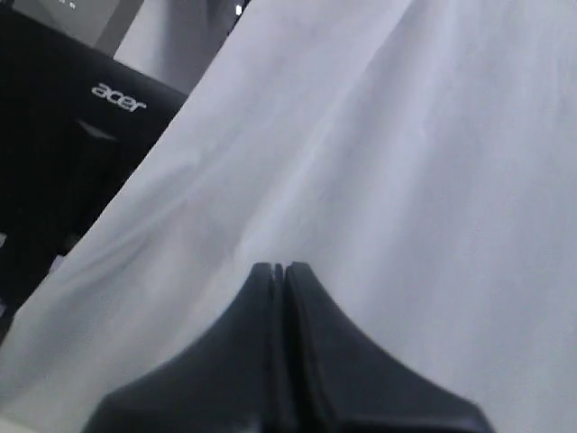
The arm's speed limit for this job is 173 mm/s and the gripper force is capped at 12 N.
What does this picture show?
A blurry, tilted view of a large white cloth, with a black acer device at the upper left and dark gripper fingers at the bottom.
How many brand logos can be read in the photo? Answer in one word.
One
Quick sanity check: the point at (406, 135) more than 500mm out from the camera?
yep
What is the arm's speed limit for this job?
The arm's speed limit is 173 mm/s.
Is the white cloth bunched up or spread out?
The white cloth is spread out, with a few soft creases.
